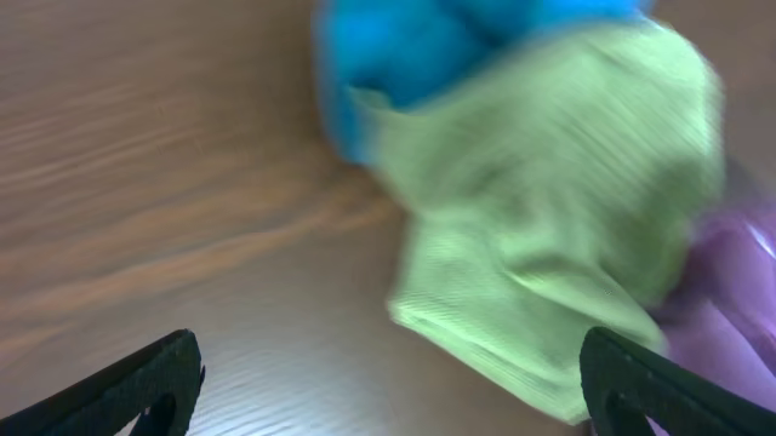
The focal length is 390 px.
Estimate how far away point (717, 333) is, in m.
0.18
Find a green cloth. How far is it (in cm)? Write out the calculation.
Position in the image: (551, 170)
Edges: (405, 250), (704, 207)
Size in the image = √((704 − 405)² + (250 − 207)²) = 302 px
Real size ≈ 16.1 cm
Depth = focal length × real size / size in the image = 390 × 16.1 / 302 = 20.8 cm
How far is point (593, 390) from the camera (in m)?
0.09
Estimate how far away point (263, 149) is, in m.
0.22
